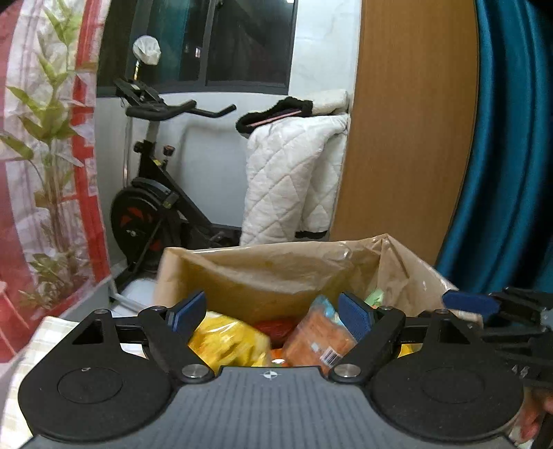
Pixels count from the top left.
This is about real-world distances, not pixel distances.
measured distance pixel <195, 74> to pixel <464, 111> ... 134.4 centimetres
spatial distance pixel <127, 85> to pixel <359, 278> ... 113.8 centimetres
pixel <464, 111> range from camera ... 42.2 centimetres
pixel <127, 85> or pixel <195, 74> farther away ... pixel <195, 74>
pixel <216, 132> distance to camera ... 118.1 centimetres
pixel <341, 246>–pixel <249, 297> distance ... 13.4 centimetres
